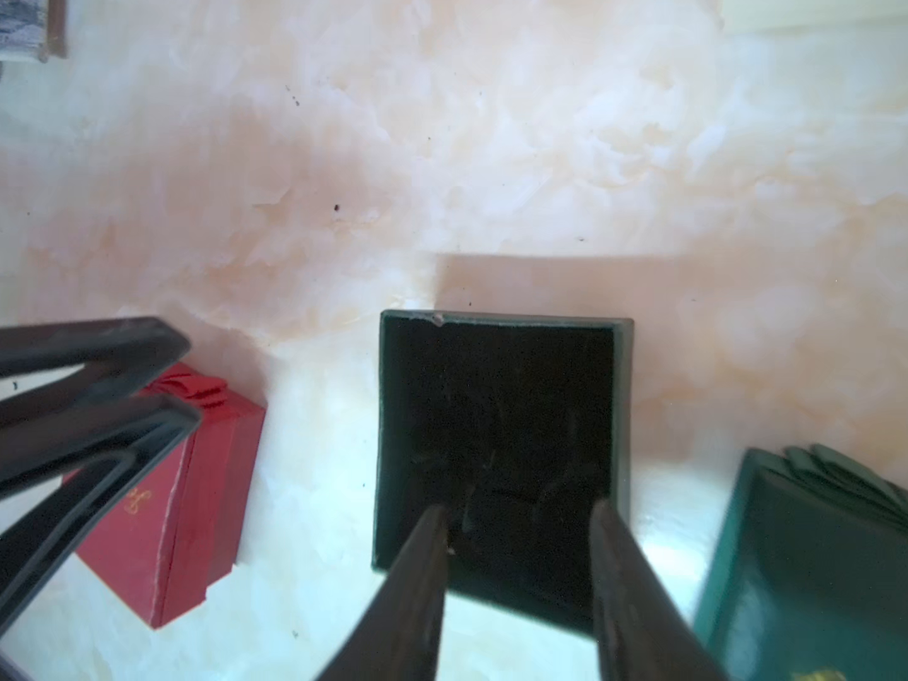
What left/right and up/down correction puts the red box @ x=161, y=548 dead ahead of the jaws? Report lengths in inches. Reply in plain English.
Shift it 5.7 inches left and 3.0 inches down.
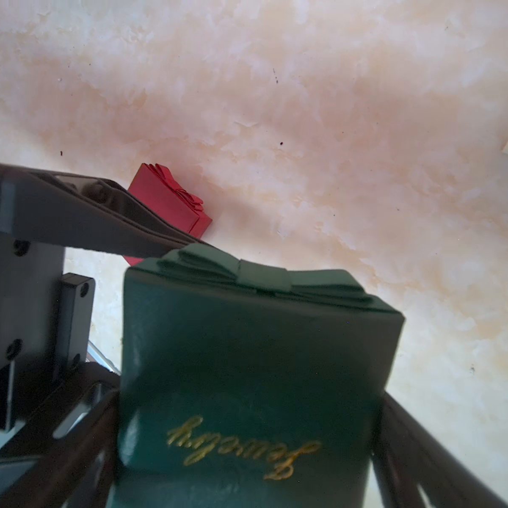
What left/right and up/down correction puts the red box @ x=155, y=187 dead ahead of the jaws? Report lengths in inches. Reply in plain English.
Shift it 3.4 inches left and 0.5 inches up.
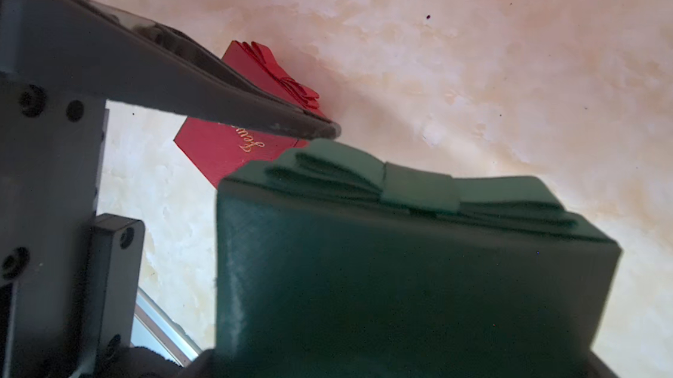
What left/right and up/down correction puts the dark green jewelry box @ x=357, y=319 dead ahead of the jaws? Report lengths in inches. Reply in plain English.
Shift it 0.3 inches left and 1.0 inches up.
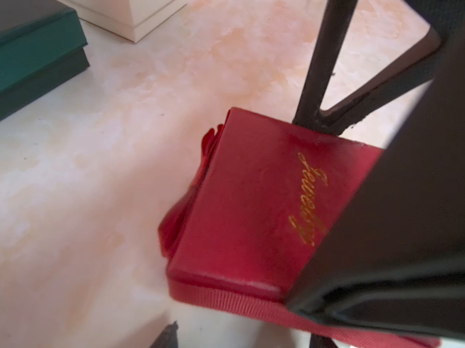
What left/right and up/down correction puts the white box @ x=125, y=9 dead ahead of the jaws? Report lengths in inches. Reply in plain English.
Shift it 3.3 inches left and 4.8 inches up.
